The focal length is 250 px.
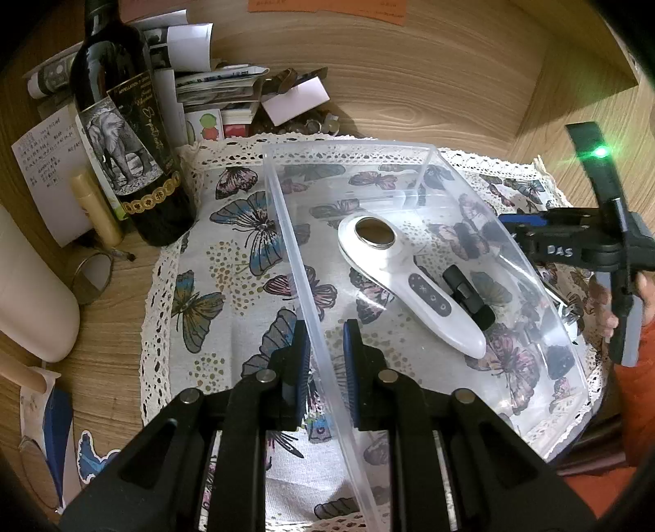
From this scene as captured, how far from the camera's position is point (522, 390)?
0.149 meters

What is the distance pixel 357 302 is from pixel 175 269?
6.29 inches

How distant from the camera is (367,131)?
36.0 cm

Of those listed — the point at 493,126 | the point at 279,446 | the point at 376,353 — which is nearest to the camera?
the point at 376,353

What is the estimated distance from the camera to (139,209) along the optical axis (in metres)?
0.171

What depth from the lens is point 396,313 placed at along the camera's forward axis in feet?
0.614

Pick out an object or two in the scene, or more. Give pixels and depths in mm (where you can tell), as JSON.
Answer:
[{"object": "cream cylinder", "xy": [29, 287]}, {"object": "clear plastic bin", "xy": [287, 213]}, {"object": "dark wine bottle", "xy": [123, 135]}, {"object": "butterfly cloth", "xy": [229, 254], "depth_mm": 206}]

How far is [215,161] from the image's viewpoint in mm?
234

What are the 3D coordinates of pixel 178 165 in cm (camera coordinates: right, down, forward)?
(-13.9, -9.3, 19.1)

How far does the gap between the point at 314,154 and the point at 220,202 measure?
4.58 inches

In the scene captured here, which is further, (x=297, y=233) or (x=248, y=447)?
(x=297, y=233)

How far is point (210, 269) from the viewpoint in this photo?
196mm

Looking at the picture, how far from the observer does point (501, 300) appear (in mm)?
204

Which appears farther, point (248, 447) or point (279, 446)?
point (279, 446)

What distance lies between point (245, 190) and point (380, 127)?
250 millimetres

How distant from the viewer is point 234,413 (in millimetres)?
59

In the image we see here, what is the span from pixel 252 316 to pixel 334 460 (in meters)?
0.116

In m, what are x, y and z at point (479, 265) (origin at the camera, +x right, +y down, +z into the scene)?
(0.157, 0.001, 0.227)
